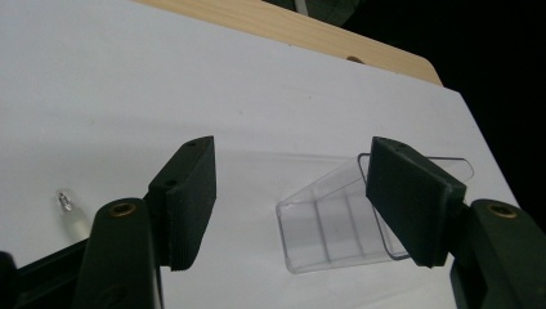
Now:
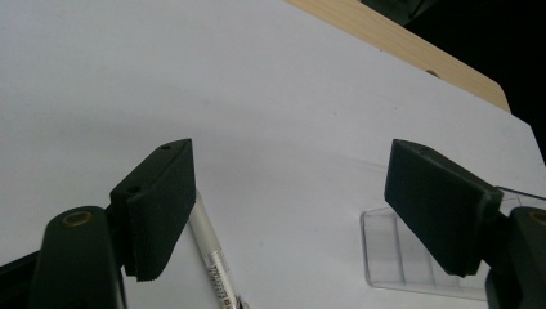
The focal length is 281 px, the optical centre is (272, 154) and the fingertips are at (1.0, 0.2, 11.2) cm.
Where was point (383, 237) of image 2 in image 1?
[302, 223]
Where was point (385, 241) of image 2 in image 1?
[305, 226]
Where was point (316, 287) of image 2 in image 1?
[229, 285]
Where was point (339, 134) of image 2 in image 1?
[247, 131]
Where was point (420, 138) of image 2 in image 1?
[339, 121]
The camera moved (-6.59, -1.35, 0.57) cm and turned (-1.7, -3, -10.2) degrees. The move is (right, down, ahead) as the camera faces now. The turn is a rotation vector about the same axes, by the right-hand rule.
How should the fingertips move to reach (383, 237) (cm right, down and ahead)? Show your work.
Same point in image 1: (302, 223)
Lens distortion: small
With the camera's turn undone = (302, 223) rotated by (1.7, 3, 10.2) degrees = (305, 220)
Shift in x = 305 − 383 = -78 px
Pixels from centre = 305 − 272 = 33 px
Depth = (focal length × move right − pixels from centre × move ahead) ÷ shift = (281 × (-6.59) − 33 × 0.57) ÷ (-78) = (-1851.79 − 18.81) ÷ (-78) = -1870.6 ÷ (-78) = 24.0 cm
Right of the camera = (x − centre x) × depth ÷ focal length = (383 − 272) × 24.0 ÷ 281 = 9.5 cm
Down from the camera = (y − centre y) × depth ÷ focal length = (237 − 154) × 24.0 ÷ 281 = 7.1 cm
From the fingertips = (right, down, depth) − fingertips = (9.5, 7.1, 24.0) − (1.0, 0.2, 11.2) = (8.5, 6.9, 12.8) cm
Is that point where the fingertips would close? no
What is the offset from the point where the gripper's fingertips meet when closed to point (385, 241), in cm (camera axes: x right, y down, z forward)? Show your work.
Same point in image 1: (305, 226)
Lens distortion: small
With the camera's turn undone = (305, 226) rotated by (1.7, 3, 10.2) degrees = (307, 224)
Shift in x = 307 − 385 = -78 px
Pixels from centre = 307 − 272 = 35 px
Depth = (focal length × move right − pixels from centre × move ahead) ÷ shift = (281 × (-6.59) − 35 × 0.57) ÷ (-78) = (-1851.79 − 19.95) ÷ (-78) = -1871.74 ÷ (-78) = 24.0 cm
Right of the camera = (x − centre x) × depth ÷ focal length = (385 − 272) × 24.0 ÷ 281 = 9.7 cm
Down from the camera = (y − centre y) × depth ÷ focal length = (241 − 154) × 24.0 ÷ 281 = 7.4 cm
From the fingertips = (right, down, depth) − fingertips = (9.7, 7.4, 24.0) − (1.0, 0.2, 11.2) = (8.7, 7.2, 12.8) cm
Is that point where the fingertips would close? no
